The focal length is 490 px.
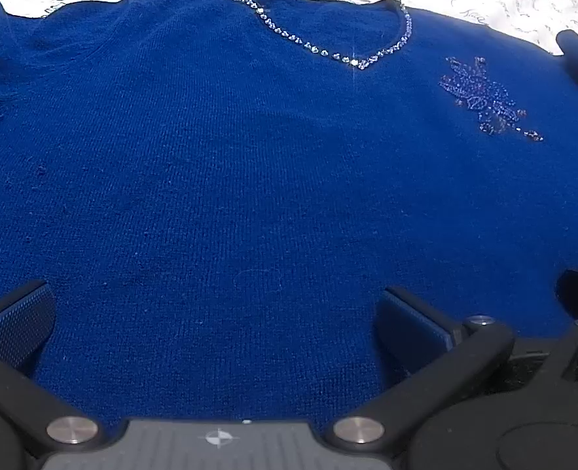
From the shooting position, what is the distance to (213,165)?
203 millimetres

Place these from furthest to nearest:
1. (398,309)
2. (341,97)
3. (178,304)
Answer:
(341,97) → (178,304) → (398,309)

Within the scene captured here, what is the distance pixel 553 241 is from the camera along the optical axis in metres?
0.203

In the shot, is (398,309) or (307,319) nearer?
(398,309)

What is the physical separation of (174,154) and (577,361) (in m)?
0.172

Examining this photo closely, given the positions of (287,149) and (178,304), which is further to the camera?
(287,149)

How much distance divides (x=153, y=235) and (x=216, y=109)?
0.299 feet

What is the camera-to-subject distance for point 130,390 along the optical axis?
0.419ft

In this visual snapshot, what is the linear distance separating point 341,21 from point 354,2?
65 millimetres

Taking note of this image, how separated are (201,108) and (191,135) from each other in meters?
0.025

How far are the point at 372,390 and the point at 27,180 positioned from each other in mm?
153

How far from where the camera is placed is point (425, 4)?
45.9 centimetres

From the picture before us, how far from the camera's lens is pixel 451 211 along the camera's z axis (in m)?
0.207

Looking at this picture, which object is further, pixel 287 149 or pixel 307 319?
pixel 287 149

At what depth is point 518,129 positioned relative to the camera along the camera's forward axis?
27.9 centimetres

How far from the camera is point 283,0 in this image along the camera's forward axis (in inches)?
14.66

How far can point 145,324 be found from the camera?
144 millimetres

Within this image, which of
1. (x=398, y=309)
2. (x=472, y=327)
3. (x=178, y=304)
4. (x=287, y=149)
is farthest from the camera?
(x=287, y=149)

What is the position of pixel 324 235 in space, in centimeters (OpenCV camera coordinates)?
(1.3, 0.0, 18.5)

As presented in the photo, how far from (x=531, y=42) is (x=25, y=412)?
0.522 metres

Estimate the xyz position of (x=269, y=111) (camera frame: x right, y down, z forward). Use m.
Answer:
(-0.009, -0.063, 0.243)

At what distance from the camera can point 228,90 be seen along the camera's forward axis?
0.829 feet

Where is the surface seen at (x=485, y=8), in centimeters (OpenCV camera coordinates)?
(23.5, -24.7, 48.4)
